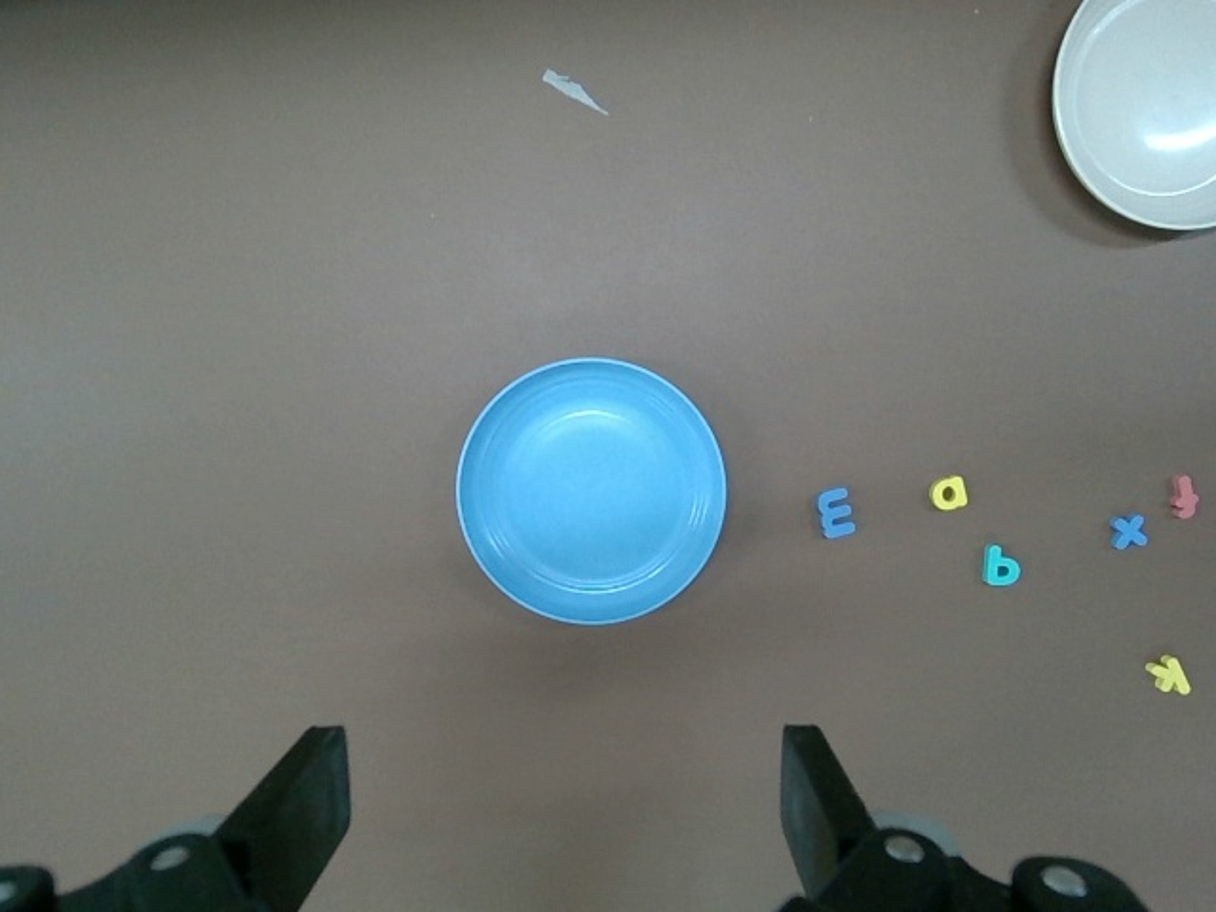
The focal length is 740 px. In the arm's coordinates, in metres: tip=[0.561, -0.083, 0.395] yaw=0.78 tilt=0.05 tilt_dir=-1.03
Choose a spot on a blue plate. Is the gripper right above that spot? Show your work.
Blue plate: at (593, 474)
Where the gripper would land: (607, 473)
Gap right in the image: about -0.010 m
Gap up in the image: about 0.000 m
Image right, in the arm's axes = (cos(yaw), sin(yaw)) = (cos(0.78), sin(0.78)) = (0.711, 0.703)
Image up, in the arm's axes = (-sin(yaw), cos(yaw)) = (-0.703, 0.711)
Move = gap right * image right + gap up * image up = -0.010 * (0.711, 0.703) + 0.000 * (-0.703, 0.711) = (-0.007, -0.007) m
Target = tip + move = (0.561, -0.083) + (-0.007, -0.007) = (0.554, -0.090) m
Length of the move = sqrt((-0.007)^2 + (-0.007)^2) = 0.010 m
Lined up (within 0.02 m)? 0.010 < 0.02, so yes
